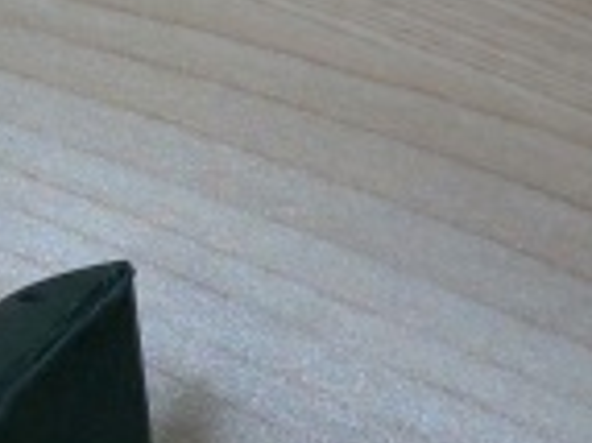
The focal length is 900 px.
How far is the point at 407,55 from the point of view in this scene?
0.125 meters

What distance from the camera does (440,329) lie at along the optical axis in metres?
0.106

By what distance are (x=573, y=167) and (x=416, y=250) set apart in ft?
0.077

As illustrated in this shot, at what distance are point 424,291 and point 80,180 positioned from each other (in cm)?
4.7

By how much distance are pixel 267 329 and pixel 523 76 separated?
4.9 centimetres

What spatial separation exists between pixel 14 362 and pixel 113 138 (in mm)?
59

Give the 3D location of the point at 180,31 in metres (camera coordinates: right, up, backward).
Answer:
(-0.016, 0.027, -0.133)

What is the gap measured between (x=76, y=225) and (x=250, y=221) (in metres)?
0.022

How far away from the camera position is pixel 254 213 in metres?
0.117

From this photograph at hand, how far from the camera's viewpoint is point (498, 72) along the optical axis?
0.400ft

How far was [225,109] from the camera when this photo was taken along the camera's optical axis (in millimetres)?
125

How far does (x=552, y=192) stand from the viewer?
112 millimetres

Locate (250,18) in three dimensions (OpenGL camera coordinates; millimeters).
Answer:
(-6, 29, -132)

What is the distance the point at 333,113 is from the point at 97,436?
0.058 m

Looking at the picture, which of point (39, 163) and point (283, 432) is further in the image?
point (39, 163)

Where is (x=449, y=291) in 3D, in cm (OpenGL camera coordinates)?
(1.9, -0.9, -10.8)

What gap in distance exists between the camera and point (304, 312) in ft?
0.359

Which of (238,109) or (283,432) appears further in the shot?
(238,109)

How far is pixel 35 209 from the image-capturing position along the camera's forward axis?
0.122 metres

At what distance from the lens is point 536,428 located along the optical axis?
0.322ft
